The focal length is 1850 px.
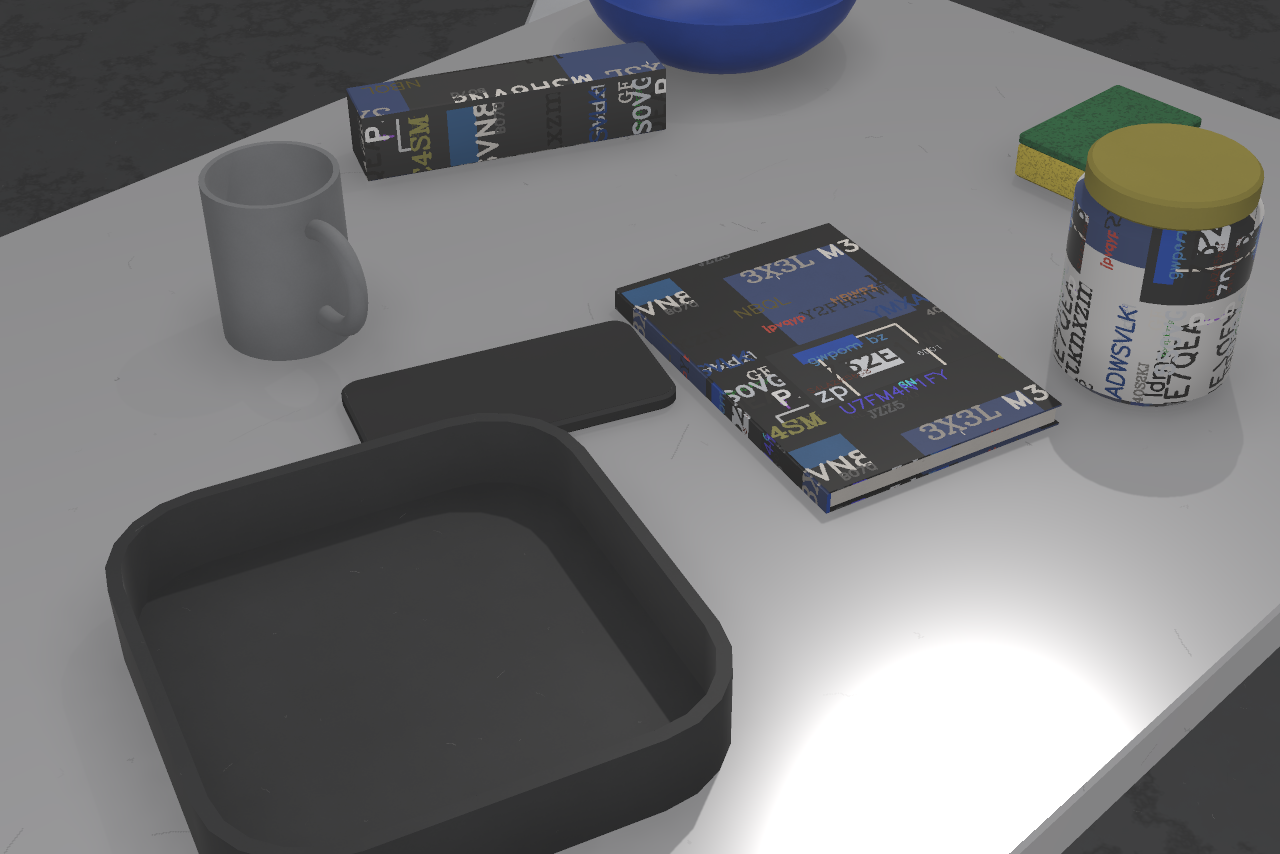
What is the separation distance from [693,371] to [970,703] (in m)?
0.242

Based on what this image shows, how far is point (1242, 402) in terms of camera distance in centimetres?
89.1

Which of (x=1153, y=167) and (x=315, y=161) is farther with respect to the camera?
(x=315, y=161)

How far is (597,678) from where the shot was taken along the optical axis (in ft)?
2.426

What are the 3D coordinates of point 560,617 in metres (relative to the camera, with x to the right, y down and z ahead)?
(-0.033, 0.079, 0.768)

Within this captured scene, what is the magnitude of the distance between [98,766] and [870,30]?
0.748 m

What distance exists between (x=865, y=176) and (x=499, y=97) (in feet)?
0.711

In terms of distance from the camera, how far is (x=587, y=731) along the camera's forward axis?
71.6 cm

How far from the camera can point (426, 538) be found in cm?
81.0

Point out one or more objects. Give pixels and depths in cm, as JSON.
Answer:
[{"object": "box", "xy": [506, 109], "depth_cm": 107.6}, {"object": "mug", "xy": [281, 250], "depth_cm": 88.9}]

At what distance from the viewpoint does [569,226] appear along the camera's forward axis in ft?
3.379

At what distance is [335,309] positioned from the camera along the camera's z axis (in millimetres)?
925

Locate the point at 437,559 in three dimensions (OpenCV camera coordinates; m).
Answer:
(-0.087, 0.057, 0.799)

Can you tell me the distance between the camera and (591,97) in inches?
42.93

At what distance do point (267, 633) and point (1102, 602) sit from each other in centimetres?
34.8

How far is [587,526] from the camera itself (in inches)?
31.94

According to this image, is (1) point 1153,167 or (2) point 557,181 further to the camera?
(2) point 557,181

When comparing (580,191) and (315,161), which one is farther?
(580,191)
